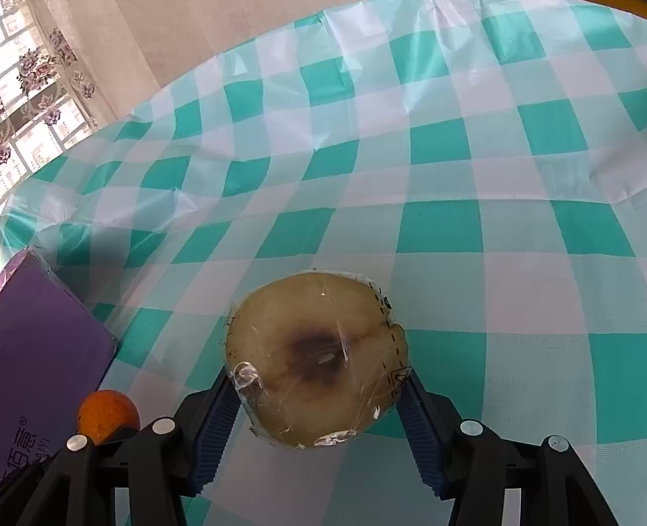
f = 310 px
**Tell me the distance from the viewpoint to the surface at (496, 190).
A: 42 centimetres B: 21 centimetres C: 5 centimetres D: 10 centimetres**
B

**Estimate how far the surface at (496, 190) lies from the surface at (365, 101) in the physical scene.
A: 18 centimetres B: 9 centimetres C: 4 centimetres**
A

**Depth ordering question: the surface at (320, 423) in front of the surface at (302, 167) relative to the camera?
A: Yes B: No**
A

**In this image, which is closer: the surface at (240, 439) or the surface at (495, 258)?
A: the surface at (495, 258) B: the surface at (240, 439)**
B

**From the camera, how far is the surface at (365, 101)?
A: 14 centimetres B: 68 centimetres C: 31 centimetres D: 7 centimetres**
C

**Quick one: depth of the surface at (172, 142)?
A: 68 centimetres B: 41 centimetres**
B

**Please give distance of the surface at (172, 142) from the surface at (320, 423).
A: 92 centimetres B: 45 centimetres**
B

